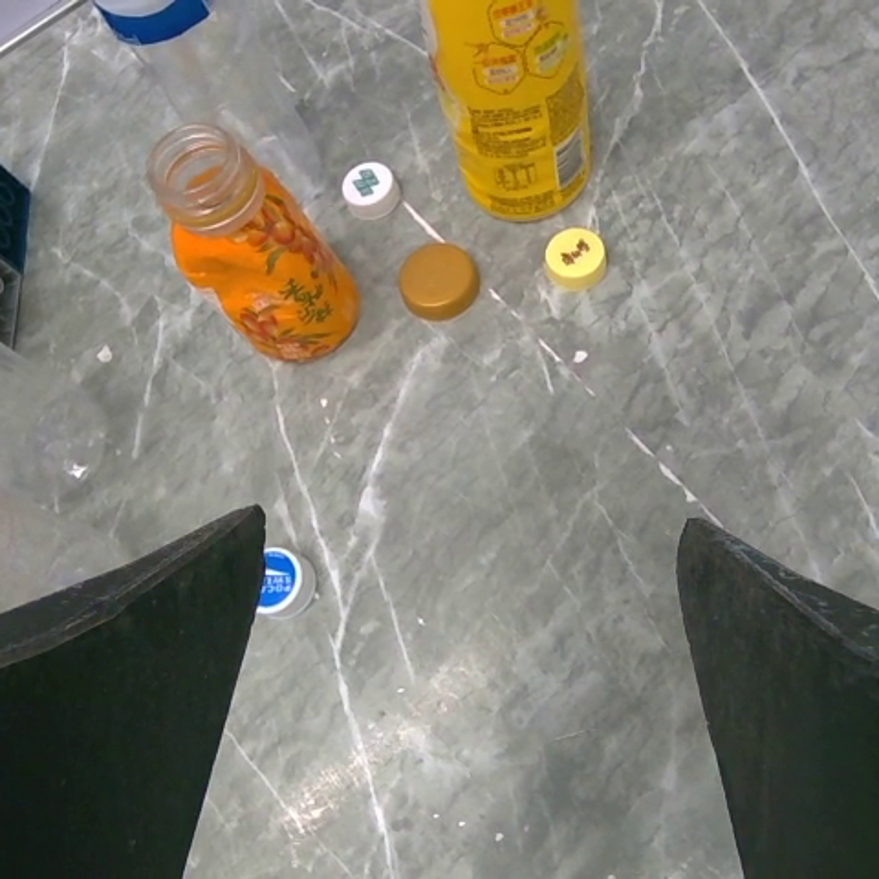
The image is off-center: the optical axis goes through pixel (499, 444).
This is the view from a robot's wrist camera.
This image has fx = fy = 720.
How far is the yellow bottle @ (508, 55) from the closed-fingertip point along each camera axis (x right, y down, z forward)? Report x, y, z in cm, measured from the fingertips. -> (0.9, -17.3, 13.5)
